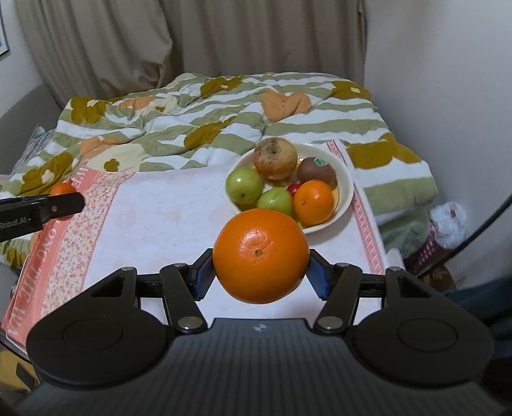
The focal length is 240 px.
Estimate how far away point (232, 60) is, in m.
1.308
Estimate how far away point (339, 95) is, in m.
0.985
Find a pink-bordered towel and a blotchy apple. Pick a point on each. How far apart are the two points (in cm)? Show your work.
Pink-bordered towel: pixel (154, 221), depth ~ 38.8 cm
Blotchy apple: pixel (275, 158), depth ~ 37.1 cm
Gap in the image plane ~ 23.2 cm
Depth gap = 38.8 - 37.1 = 1.7 cm
Straight-line distance = sqrt(gap in the image plane**2 + depth gap**2) = sqrt(23.2**2 + 1.7**2) = 23.3 cm
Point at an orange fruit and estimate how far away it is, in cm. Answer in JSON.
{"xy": [314, 202], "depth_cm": 30.2}
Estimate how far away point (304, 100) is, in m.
0.932
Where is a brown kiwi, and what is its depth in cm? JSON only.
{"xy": [317, 173], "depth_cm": 37.1}
